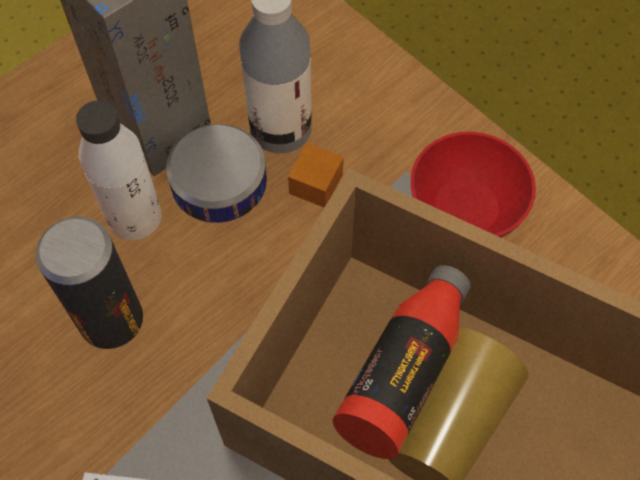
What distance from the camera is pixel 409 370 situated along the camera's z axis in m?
0.603

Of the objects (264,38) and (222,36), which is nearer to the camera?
(264,38)

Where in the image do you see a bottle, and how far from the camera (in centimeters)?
(277,76), 72.6 centimeters

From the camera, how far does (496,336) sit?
2.422 ft

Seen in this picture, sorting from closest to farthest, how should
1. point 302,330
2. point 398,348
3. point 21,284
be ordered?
point 398,348, point 302,330, point 21,284

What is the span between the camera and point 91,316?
674mm

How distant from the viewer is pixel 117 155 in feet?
2.241

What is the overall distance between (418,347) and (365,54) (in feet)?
1.198

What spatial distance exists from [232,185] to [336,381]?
187mm

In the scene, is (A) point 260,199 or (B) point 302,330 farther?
(A) point 260,199

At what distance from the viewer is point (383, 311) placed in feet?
2.456

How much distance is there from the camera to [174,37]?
694mm

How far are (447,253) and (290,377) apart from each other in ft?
0.525

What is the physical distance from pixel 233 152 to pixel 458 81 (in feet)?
4.172

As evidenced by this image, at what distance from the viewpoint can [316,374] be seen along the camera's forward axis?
724 mm

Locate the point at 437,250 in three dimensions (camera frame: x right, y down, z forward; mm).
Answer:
(88, 8, 685)

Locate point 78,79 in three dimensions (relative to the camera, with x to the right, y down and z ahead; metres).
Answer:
(-0.229, -0.152, 0.864)

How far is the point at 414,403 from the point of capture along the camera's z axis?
0.599 meters
